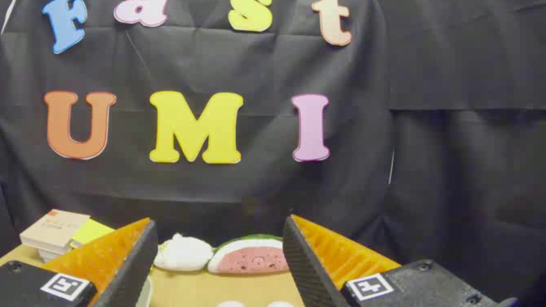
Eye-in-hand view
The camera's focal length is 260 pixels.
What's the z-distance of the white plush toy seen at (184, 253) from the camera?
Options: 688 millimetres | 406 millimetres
688 millimetres
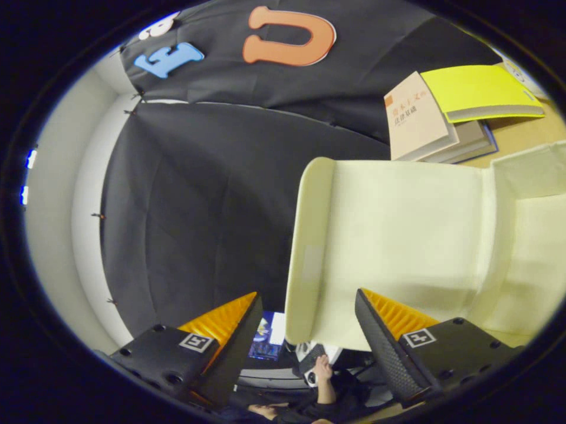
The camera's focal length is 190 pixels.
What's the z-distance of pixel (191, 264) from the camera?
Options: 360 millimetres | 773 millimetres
773 millimetres
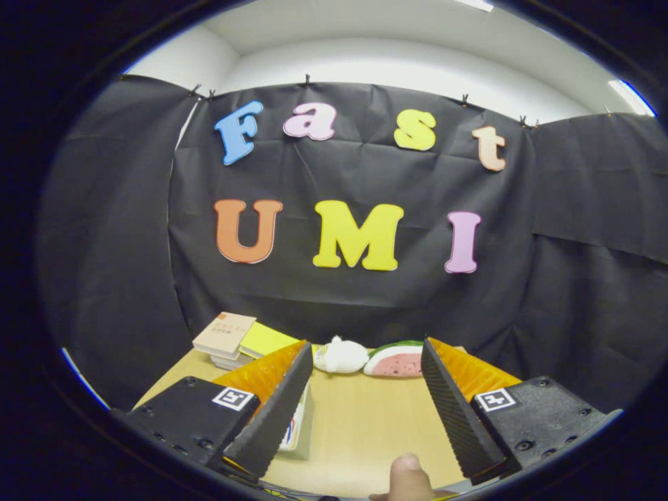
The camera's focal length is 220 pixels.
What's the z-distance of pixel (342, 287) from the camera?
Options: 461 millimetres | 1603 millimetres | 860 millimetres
860 millimetres
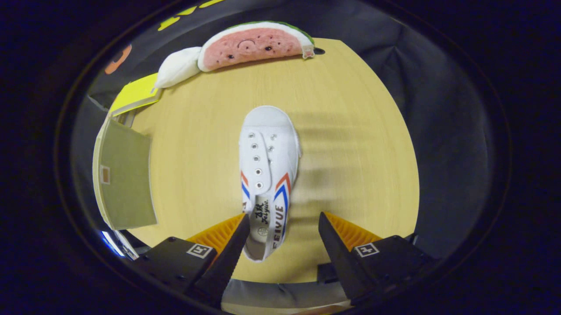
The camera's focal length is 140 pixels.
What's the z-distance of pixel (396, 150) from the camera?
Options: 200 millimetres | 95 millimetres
200 millimetres
